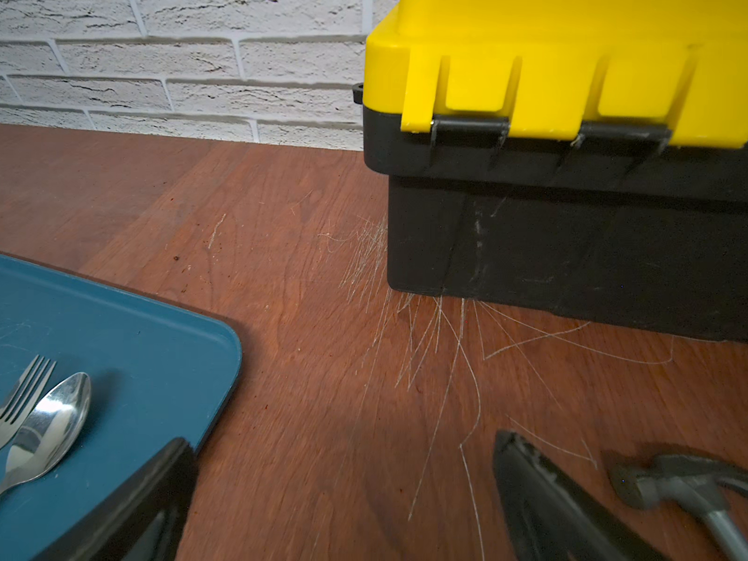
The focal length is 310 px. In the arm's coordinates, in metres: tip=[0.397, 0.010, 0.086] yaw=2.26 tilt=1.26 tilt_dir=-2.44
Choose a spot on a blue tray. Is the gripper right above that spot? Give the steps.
Blue tray: pixel (12, 310)
Where the gripper would land: (360, 513)
Offset right in the picture ≈ -0.272 m
Offset up in the picture ≈ 0.126 m
Picture right, in the arm's axes = (cos(yaw), sin(yaw)) = (cos(2.26), sin(2.26)) = (-0.636, 0.772)
Picture up, in the arm's axes = (-sin(yaw), cos(yaw)) = (-0.772, -0.636)
Move = offset right · picture right + offset up · picture up = -0.272 · (-0.636, 0.772) + 0.126 · (-0.772, -0.636) = (0.076, -0.290) m
Goal = tip + move = (0.397, 0.010) + (0.076, -0.290) = (0.473, -0.280) m
Length of the move = √(0.076² + (-0.290)²) = 0.300 m
Lined up (within 0.02 m)? 0.300 ≥ 0.02, so no
